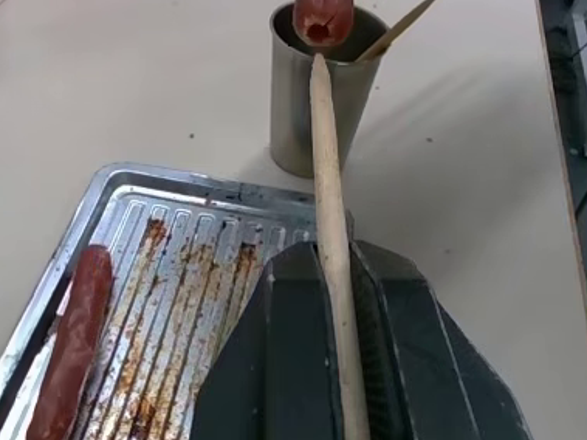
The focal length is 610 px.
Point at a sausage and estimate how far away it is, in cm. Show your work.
Pixel: (79, 327)
Opposite edges: (54, 347), (93, 358)
Apparent span = √((93 - 54)² + (358 - 347)²) = 41 px
Real span ≈ 1.6 cm
Depth = focal length × real span / apparent span = 610 × 1.6 / 41 = 23.8 cm
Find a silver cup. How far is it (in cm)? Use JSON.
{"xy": [352, 76], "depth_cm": 29.8}
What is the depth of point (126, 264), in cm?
29.1
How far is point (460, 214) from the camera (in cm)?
33.5
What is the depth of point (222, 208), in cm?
31.9
